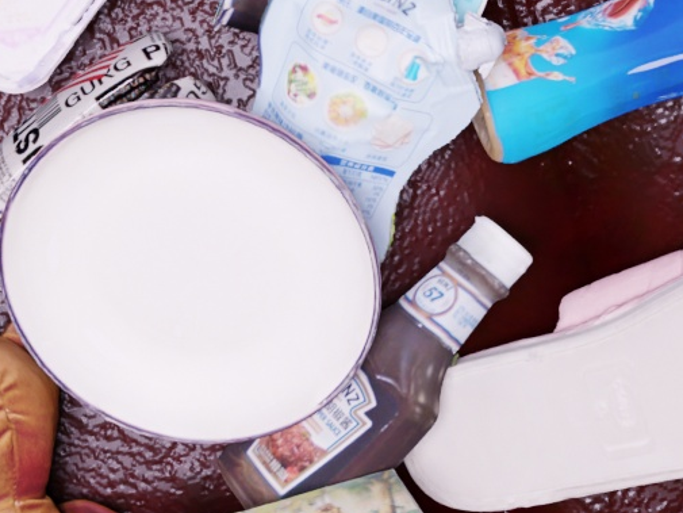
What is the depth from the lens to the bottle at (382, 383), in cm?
64.8
